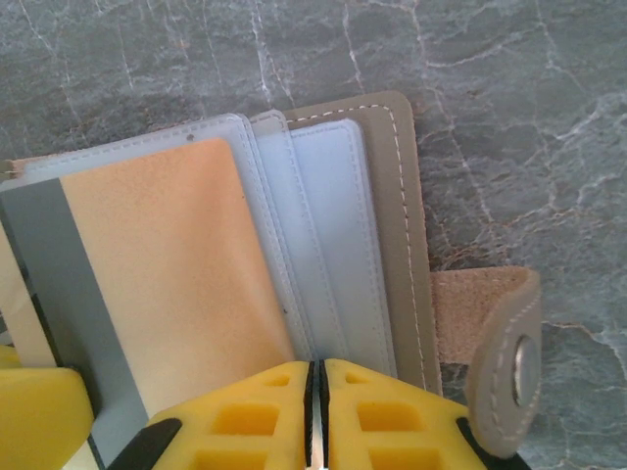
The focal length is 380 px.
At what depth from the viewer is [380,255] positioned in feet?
0.28

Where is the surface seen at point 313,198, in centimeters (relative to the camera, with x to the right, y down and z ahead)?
(-0.1, -0.7, 8.5)

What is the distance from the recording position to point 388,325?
0.285 ft

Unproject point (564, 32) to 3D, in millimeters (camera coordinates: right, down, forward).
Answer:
(48, -39, 74)

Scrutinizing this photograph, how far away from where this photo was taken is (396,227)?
0.275ft

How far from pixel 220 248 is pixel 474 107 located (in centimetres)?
6.3

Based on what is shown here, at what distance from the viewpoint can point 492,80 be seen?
78 mm

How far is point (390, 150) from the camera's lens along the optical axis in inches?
3.26

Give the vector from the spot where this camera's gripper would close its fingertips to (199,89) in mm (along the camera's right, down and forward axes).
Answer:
(-30, -71, 1)

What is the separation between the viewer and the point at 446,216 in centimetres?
8.5

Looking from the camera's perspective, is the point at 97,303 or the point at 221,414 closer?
the point at 221,414

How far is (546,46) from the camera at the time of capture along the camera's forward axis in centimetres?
7.5

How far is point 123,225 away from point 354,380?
2.37 inches

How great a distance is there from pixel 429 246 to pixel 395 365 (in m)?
0.03

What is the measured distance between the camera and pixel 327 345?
0.09 meters

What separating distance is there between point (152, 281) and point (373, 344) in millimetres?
53

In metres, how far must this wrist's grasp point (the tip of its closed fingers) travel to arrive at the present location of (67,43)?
0.11

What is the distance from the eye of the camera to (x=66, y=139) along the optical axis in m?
0.11

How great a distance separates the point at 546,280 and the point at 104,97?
11.8 cm

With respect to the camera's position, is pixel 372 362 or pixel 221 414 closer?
pixel 221 414

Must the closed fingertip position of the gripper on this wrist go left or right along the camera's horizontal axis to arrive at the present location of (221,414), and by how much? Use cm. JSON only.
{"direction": "left", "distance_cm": 1.7}

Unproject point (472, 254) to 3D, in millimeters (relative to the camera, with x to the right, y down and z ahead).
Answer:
(35, 5, 85)

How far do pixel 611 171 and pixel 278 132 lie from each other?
6.8 cm
